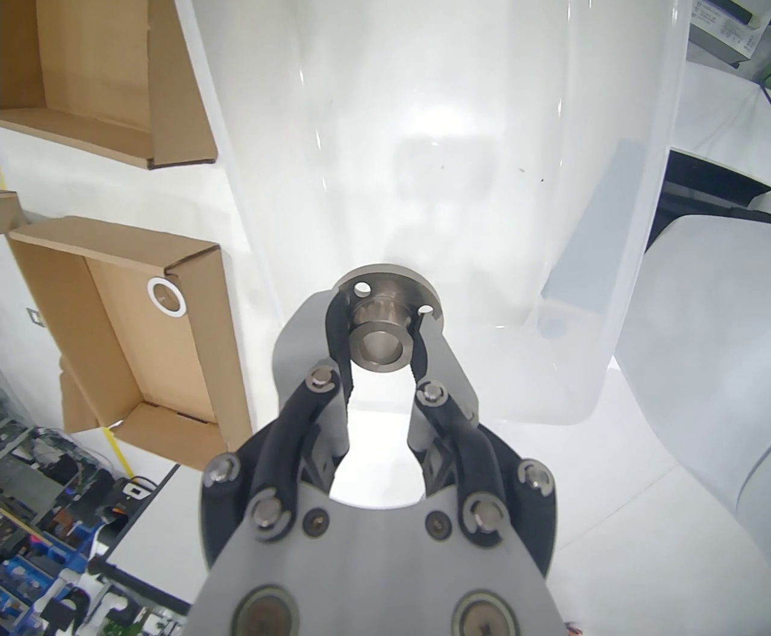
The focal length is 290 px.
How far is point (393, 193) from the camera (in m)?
0.222
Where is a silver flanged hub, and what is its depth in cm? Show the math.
Position in the image: (387, 297)
Edges: (382, 264), (403, 366)
Size in pixels = √((403 − 382)² + (366 − 264)²) = 104 px
Actual size ≈ 4.7 cm
Distance = focal length × actual size / size in pixels = 290 × 4.7 / 104 = 13.1 cm
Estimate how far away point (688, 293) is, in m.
0.196
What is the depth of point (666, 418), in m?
0.201
